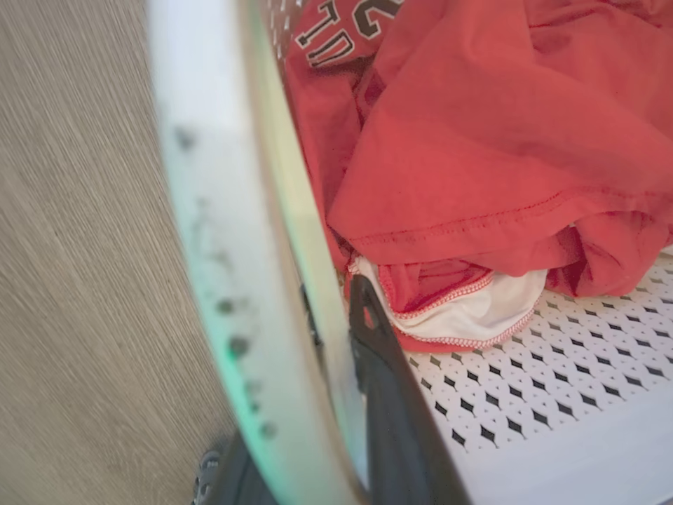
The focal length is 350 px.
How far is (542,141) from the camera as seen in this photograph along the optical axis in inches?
4.76

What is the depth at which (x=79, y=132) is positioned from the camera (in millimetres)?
242

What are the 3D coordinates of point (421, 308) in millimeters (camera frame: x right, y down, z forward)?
(41, 27, 166)

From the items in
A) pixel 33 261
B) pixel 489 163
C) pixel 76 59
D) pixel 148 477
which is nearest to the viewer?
pixel 489 163

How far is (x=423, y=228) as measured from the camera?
147 millimetres

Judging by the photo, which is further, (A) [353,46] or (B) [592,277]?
(B) [592,277]

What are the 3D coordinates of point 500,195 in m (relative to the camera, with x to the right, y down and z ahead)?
(0.068, -0.024, 0.139)

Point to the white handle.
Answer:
(216, 211)

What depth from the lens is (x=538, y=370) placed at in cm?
17.0

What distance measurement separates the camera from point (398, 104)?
125mm

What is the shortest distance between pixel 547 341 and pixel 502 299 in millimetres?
36

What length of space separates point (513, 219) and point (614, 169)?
1.62 inches

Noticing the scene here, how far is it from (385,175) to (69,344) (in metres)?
0.321

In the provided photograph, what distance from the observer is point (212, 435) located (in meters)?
0.371

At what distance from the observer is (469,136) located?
0.416 feet

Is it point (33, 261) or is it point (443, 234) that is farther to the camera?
point (33, 261)

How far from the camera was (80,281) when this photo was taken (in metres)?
0.283

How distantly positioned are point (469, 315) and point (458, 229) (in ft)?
0.174
